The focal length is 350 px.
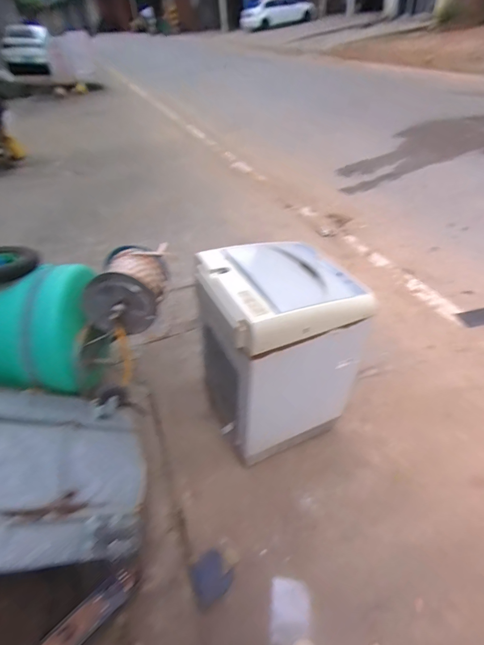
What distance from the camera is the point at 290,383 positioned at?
4.603 ft

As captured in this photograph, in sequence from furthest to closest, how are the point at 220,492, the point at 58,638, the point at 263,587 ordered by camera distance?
the point at 220,492 → the point at 263,587 → the point at 58,638

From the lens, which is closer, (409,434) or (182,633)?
(182,633)

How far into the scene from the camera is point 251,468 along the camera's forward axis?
5.269ft

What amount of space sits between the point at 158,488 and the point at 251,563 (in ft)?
1.548

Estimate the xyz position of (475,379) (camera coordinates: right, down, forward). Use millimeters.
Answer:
(1372, 332, 2058)

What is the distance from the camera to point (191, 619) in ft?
3.917

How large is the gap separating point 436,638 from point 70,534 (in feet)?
4.242

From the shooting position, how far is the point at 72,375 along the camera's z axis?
4.918 ft

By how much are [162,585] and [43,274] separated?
1250 millimetres

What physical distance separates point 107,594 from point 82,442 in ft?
1.676

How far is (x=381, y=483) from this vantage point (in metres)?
1.560

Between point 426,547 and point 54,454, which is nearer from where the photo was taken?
point 54,454

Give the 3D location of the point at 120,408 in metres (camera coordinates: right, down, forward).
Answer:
(-0.523, 0.371, 1.517)

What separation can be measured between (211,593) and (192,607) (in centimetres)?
12.6

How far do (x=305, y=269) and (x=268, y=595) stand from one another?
125.3 centimetres

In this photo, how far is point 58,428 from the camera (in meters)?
1.362

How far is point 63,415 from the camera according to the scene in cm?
140.9

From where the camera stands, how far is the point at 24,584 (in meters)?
1.164

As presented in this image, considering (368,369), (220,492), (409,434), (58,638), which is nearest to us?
(58,638)

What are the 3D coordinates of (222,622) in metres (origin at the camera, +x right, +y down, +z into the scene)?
(-0.069, 1.051, 1.232)

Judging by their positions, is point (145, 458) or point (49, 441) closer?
point (49, 441)

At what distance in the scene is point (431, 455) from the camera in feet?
5.711
